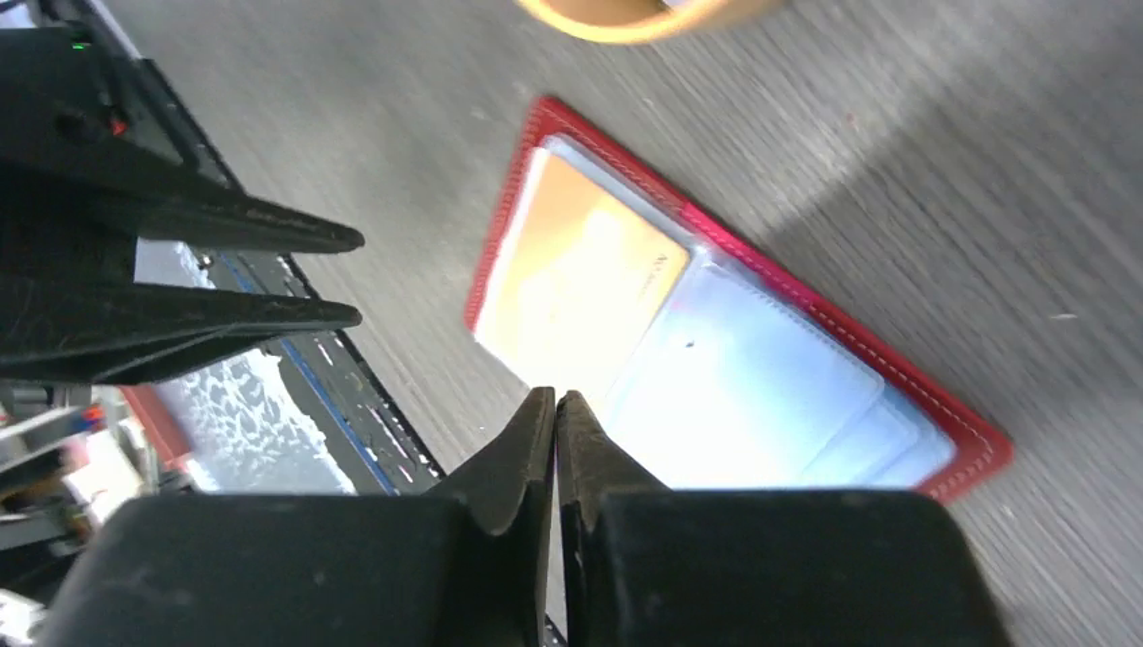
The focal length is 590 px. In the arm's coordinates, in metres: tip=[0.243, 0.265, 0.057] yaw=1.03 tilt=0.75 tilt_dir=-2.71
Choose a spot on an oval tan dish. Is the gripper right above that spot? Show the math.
Oval tan dish: at (608, 26)
Where the gripper would land: (643, 335)
Gap right in the image ≈ 0.009 m, after correcting for the viewing angle (in raw pixels, the point is left of the landing spot)
Gap up in the image ≈ 0.085 m
Image right, in the arm's axes = (cos(yaw), sin(yaw)) = (cos(1.03), sin(1.03)) = (0.515, 0.857)
Image up, in the arm's axes = (-sin(yaw), cos(yaw)) = (-0.857, 0.515)
Move = gap right × image right + gap up × image up = 0.009 × (0.515, 0.857) + 0.085 × (-0.857, 0.515) = (-0.068, 0.051) m
New position = tip + move = (0.243, 0.265) + (-0.068, 0.051) = (0.175, 0.316) m
Distance to move = √((-0.068)² + 0.051²) = 0.085 m
Lined up (within 0.02 m)? 0.085 ≥ 0.02, so no
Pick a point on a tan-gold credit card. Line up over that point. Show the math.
Tan-gold credit card: at (589, 266)
Where the gripper would land: (643, 335)
Gap right in the image ≈ -0.021 m
Gap up in the image ≈ 0.018 m
Image right, in the arm's axes = (cos(yaw), sin(yaw)) = (cos(1.03), sin(1.03)) = (0.515, 0.857)
Image up, in the arm's axes = (-sin(yaw), cos(yaw)) = (-0.857, 0.515)
Move = gap right × image right + gap up × image up = -0.021 × (0.515, 0.857) + 0.018 × (-0.857, 0.515) = (-0.026, -0.009) m
New position = tip + move = (0.243, 0.265) + (-0.026, -0.009) = (0.217, 0.256) m
Distance to move = √((-0.026)² + (-0.009)²) = 0.028 m
Lined up before moving (within 0.02 m)? 0.028 ≥ 0.02, so no
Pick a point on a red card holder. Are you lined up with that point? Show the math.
Red card holder: at (981, 457)
Where the gripper would land: (643, 335)
Gap right in the image ≈ 0.091 m
Gap up in the image ≈ -0.006 m
Image right, in the arm's axes = (cos(yaw), sin(yaw)) = (cos(1.03), sin(1.03)) = (0.515, 0.857)
Image up, in the arm's axes = (-sin(yaw), cos(yaw)) = (-0.857, 0.515)
Move = gap right × image right + gap up × image up = 0.091 × (0.515, 0.857) + (-0.006) × (-0.857, 0.515) = (0.052, 0.075) m
New position = tip + move = (0.243, 0.265) + (0.052, 0.075) = (0.295, 0.340) m
Distance to move = √(0.052² + 0.075²) = 0.091 m
Lined up (within 0.02 m)? 0.091 ≥ 0.02, so no
